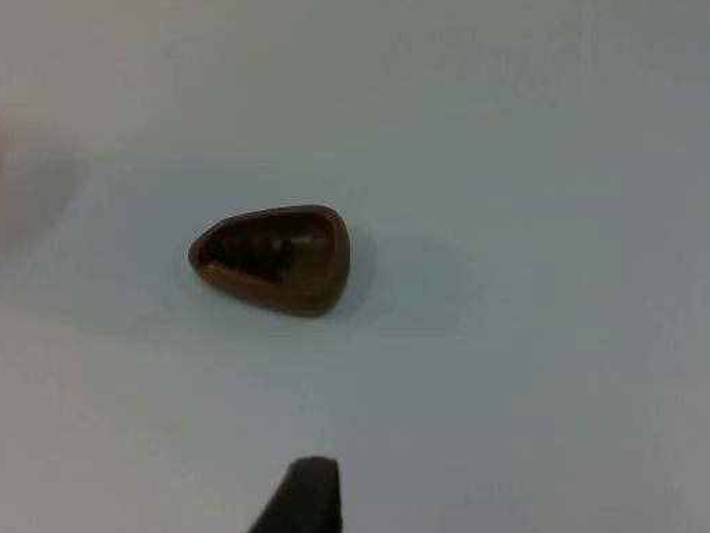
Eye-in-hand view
Could you estimate how much farther the spot at (x=467, y=39) is from the camera than the spot at (x=322, y=415)? Give it in cm. Answer in JSON. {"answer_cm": 23.4}
Next, the distance between the spot at (x=210, y=499) and the spot at (x=504, y=364). Give it in cm. Answer in JSON. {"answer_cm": 17.4}
Checking: how far is the spot at (x=504, y=364) from my camera right now? Give it in cm. Answer in JSON. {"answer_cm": 46.5}
How far does the camera sit from the spot at (x=466, y=24)? Give it in cm. Answer in JSON. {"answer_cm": 69.2}
whether the spot at (x=484, y=157) is farther from the viewer than the spot at (x=176, y=522)
Answer in JSON. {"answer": true}
Roughly how far is the spot at (x=484, y=157) from the spot at (x=467, y=39) in the actual scene? Give it in cm. Answer in JSON. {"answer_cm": 14.3}
